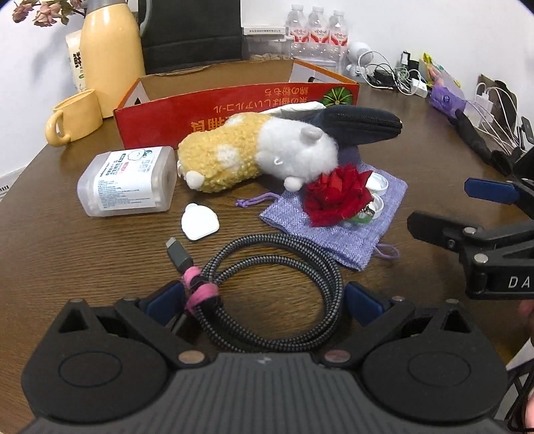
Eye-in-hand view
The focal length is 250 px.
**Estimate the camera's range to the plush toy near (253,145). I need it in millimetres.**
Looks like 197 millimetres.

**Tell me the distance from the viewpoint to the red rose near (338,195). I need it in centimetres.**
I'd estimate 17.0 centimetres.

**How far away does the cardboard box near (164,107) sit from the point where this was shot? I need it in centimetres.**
Close to 24.0 centimetres.

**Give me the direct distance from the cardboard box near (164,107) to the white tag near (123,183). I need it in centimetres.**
Best guess: 11.7 centimetres.

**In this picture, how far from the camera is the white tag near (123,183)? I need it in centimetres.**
17.3 centimetres or so.

